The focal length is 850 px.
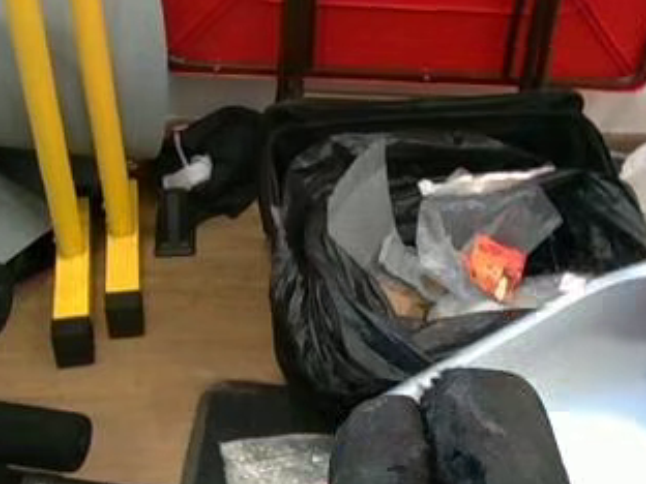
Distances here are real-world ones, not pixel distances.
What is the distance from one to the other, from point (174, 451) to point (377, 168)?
0.43 meters

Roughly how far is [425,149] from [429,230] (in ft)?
0.35

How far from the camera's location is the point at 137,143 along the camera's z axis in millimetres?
1253

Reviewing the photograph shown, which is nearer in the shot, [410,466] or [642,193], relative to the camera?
[410,466]

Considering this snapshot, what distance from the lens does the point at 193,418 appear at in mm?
1087

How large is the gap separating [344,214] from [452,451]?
915 millimetres

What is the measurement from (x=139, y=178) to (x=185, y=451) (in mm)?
553

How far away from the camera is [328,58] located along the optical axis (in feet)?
4.53

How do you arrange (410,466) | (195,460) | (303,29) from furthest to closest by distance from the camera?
(303,29), (195,460), (410,466)

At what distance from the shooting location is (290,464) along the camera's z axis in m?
1.00

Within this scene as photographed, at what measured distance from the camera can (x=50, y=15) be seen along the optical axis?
1107mm

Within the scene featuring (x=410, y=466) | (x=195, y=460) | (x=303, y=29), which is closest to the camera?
(x=410, y=466)

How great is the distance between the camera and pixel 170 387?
1.13 metres

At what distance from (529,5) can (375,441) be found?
1327 millimetres

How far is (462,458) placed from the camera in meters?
0.08

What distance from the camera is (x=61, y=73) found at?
1.14 m

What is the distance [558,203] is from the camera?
1.08m

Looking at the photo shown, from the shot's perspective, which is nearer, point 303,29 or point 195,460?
point 195,460

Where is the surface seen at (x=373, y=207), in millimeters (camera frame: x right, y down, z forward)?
(64, -42, 1053)

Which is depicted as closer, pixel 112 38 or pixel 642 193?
pixel 112 38

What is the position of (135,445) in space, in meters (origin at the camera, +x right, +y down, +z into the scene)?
(-0.232, 0.255, 1.053)

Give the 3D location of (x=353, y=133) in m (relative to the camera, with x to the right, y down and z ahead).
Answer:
(0.040, -0.141, 1.108)

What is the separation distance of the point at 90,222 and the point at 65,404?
330mm
